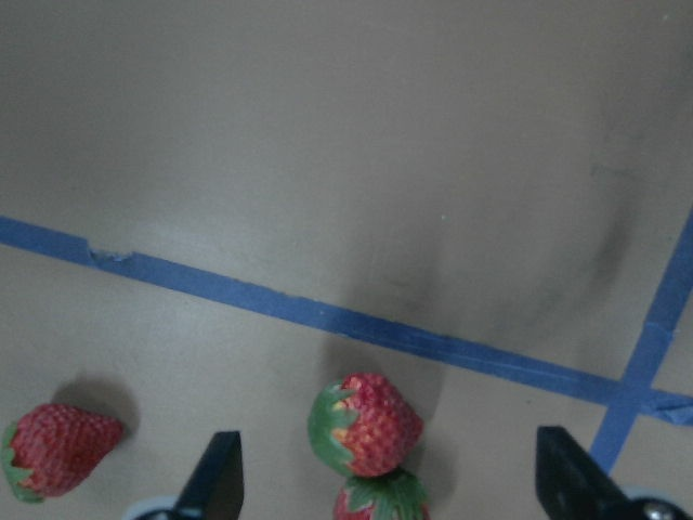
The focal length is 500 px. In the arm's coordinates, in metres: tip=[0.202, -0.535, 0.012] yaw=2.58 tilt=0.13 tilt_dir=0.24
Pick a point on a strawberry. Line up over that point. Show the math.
Strawberry: at (56, 443)
Spot straight below the gripper: (386, 442)
Gap right in the picture ≈ -0.110 m
Gap up in the picture ≈ -0.002 m
Picture right, in the arm's axes = (cos(yaw), sin(yaw)) = (cos(2.58), sin(2.58)) = (-0.846, 0.533)
Picture up, in the arm's axes = (-sin(yaw), cos(yaw)) = (-0.533, -0.846)
Move = gap right × picture right + gap up × picture up = -0.110 × (-0.846, 0.533) + (-0.002) × (-0.533, -0.846) = (0.094, -0.057) m
Target = tip + move = (0.202, -0.535) + (0.094, -0.057) = (0.296, -0.592) m
Distance to move = √(0.094² + (-0.057)²) = 0.110 m
Lined up already (within 0.02 m)? 0.110 ≥ 0.02, so no
